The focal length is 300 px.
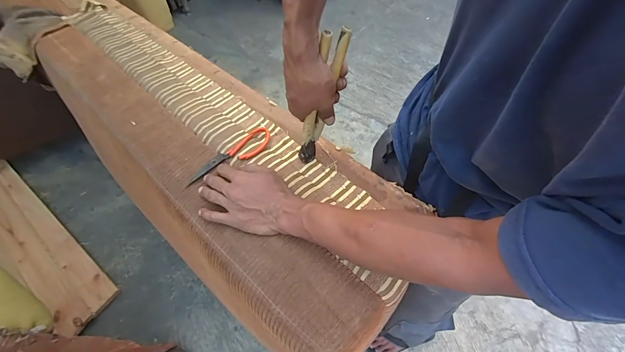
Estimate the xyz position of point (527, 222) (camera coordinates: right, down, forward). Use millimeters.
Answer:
(160, 35, 224)

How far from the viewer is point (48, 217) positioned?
131.6cm

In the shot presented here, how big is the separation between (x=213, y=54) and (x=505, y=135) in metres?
2.060

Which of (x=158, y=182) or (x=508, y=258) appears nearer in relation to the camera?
(x=508, y=258)

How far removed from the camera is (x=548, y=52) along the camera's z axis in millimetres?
190

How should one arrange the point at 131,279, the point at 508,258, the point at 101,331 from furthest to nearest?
the point at 131,279 → the point at 101,331 → the point at 508,258

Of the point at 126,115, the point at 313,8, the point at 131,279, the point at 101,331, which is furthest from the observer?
the point at 131,279

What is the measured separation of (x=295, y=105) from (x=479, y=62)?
0.222 metres

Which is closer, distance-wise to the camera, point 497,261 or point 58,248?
point 497,261

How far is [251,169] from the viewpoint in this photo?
1.564 ft

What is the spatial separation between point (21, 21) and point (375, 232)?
3.597 ft

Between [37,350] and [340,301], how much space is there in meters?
0.633

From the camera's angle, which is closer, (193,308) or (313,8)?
(313,8)

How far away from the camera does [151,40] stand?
0.767 m

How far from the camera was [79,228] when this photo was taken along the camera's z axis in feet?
4.295

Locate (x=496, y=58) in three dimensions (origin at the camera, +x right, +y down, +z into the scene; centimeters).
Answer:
(14.6, -9.3, 23.9)

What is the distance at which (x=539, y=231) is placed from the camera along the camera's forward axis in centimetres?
21.5

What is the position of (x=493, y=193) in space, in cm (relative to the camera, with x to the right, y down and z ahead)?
(21.3, 2.1, 35.3)

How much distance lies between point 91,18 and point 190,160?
621 millimetres

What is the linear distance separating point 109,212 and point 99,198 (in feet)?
0.302

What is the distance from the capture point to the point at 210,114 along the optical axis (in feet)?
1.953

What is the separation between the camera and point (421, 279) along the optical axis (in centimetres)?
28.6

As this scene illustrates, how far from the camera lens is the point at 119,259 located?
48.82 inches
